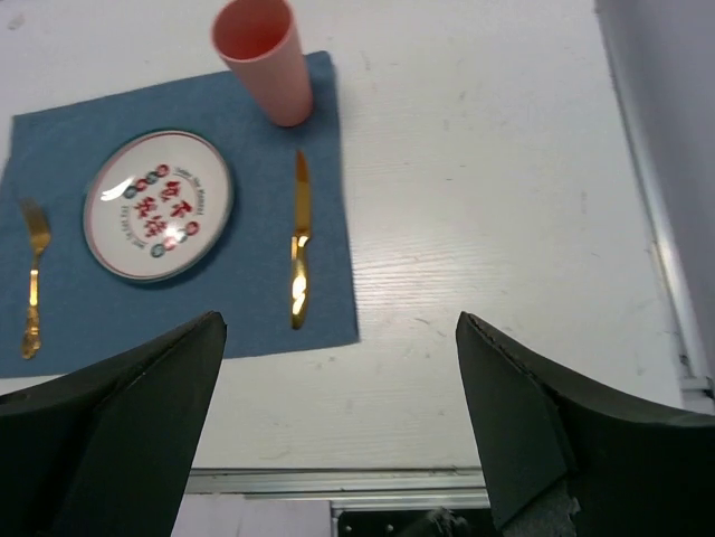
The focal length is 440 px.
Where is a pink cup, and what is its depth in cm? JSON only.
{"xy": [254, 33], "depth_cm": 46.7}
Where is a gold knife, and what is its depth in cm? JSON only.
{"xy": [302, 235], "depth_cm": 49.9}
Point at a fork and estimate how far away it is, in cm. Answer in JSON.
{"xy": [36, 220], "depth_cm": 56.8}
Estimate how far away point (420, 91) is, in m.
0.52
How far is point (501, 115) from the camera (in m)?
0.50
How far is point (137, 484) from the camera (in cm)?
9.2
